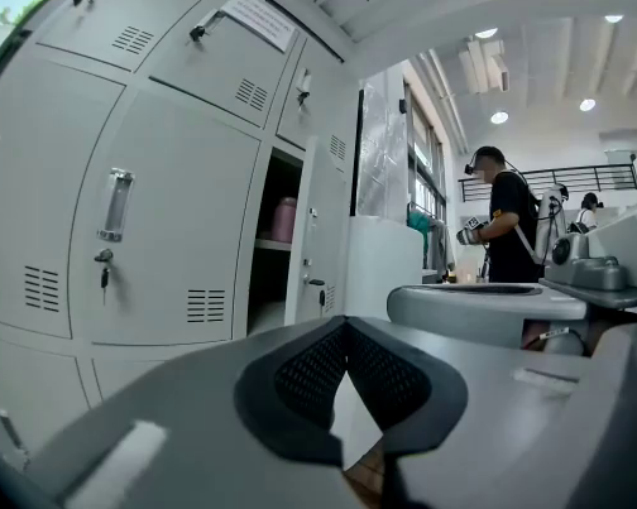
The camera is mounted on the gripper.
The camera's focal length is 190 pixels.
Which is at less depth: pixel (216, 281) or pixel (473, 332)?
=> pixel (473, 332)
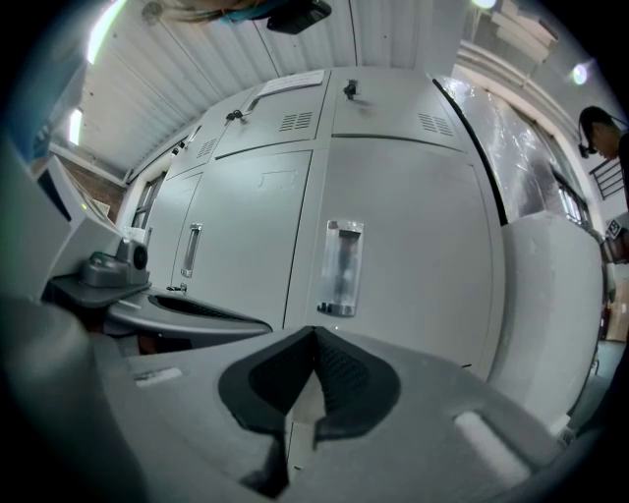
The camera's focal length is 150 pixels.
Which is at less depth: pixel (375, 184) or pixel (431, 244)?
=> pixel (431, 244)
